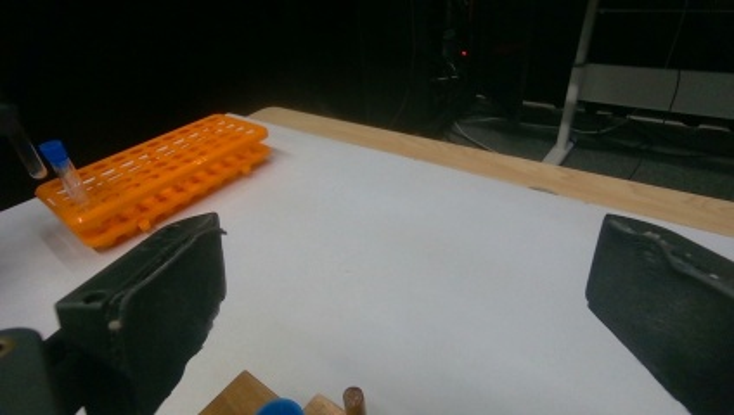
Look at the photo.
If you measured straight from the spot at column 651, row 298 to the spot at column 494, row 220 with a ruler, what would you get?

12.2 inches

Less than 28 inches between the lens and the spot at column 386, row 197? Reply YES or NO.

YES

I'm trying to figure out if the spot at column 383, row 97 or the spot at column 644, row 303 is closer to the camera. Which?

the spot at column 644, row 303

